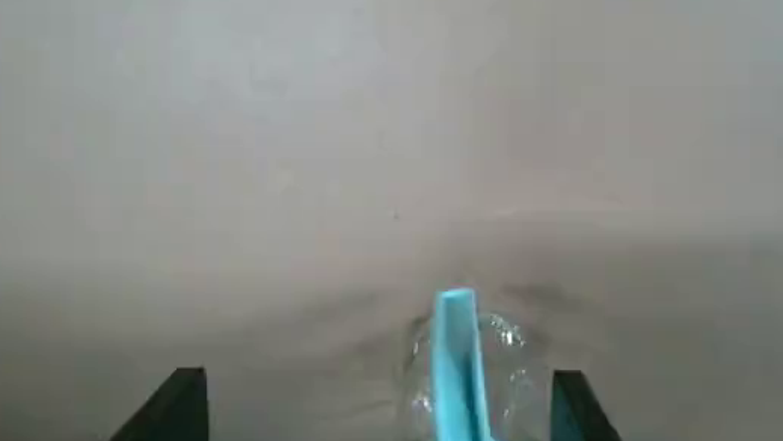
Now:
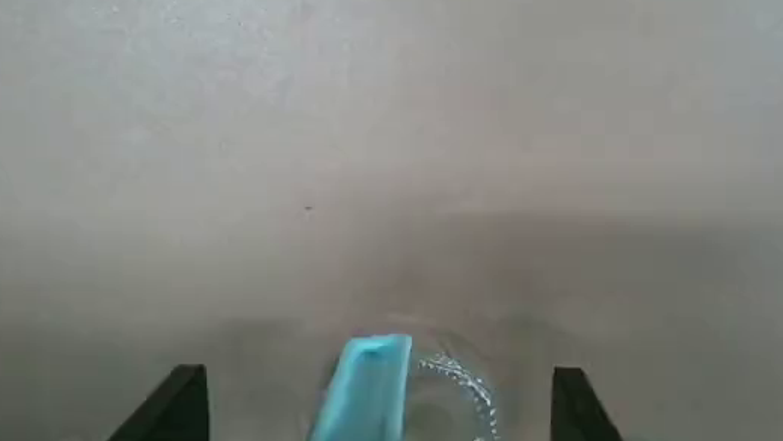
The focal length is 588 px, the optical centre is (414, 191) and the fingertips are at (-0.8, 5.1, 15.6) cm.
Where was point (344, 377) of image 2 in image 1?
[433, 315]
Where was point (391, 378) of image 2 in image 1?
[468, 318]
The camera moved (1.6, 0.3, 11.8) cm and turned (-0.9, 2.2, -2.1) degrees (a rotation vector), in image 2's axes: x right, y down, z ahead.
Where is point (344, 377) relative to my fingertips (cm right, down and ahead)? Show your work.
In image 1: (433, 315)
Lens distortion: small
With the camera's turn undone = (433, 315) rotated by (0.9, -2.2, 2.1) degrees = (406, 306)
Disparity in y = 306 - 377 = -71 px
Pixels from centre = 306 - 191 = 115 px
Depth = (focal length * move down - pixels from centre * move ahead) / disparity = (588 * 0.3 - 115 * 11.8) / (-71) = (176.4 - 1357) / (-71) = -1180.6 / (-71) = 16.6 cm
Right of the camera = (x - centre x) * depth / focal length = (344 - 414) * 16.6 / 588 = -2.0 cm
Down from the camera = (y - centre y) * depth / focal length = (377 - 191) * 16.6 / 588 = 5.3 cm
Offset = (right, down, depth) - fingertips = (-2.0, 5.3, 16.6) - (-0.8, 5.1, 15.6) = (-1.2, 0.2, 1.0) cm
Would closing now pinch that exact spot? maybe
